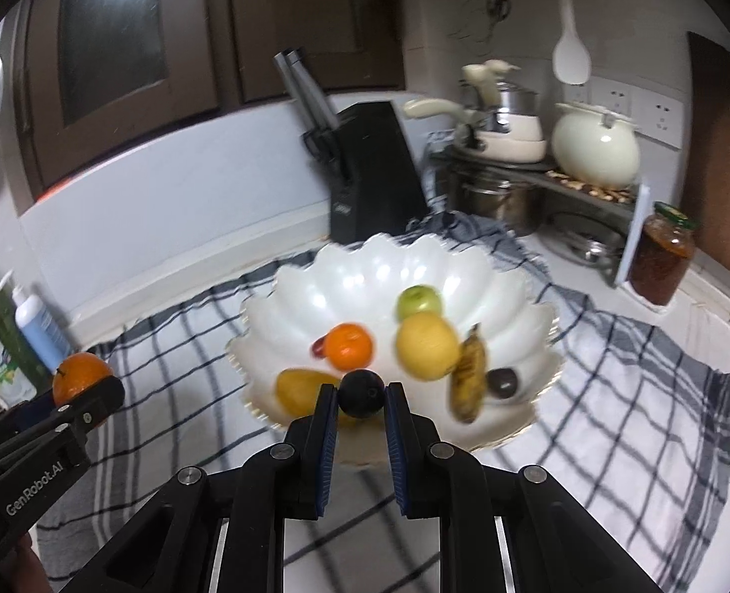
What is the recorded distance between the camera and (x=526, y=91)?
15.21 inches

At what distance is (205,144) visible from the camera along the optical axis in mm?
374

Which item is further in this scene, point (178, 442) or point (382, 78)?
point (382, 78)

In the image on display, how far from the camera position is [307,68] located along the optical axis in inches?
11.82

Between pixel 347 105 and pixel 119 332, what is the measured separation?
0.539m

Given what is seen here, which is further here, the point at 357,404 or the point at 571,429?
the point at 571,429

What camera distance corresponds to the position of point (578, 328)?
0.300m

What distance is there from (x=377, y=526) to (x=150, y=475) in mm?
210

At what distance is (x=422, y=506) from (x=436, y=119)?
0.616 meters

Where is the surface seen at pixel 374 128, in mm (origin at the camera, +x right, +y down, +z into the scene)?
(14, -236, 390)

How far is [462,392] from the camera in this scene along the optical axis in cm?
22.6

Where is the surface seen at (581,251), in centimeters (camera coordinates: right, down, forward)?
(37.8, -8.3, 44.0)

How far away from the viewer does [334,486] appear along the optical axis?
0.659 ft

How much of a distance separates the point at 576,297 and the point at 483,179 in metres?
0.254

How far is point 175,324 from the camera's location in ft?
1.230

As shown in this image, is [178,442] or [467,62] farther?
[467,62]

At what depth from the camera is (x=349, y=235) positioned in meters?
0.479

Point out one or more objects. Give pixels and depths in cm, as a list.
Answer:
- small dark plum (361, 394): 11.7 cm
- yellow round fruit (426, 346): 24.4 cm
- black knife block (375, 167): 42.1 cm
- small orange (350, 346): 26.5 cm
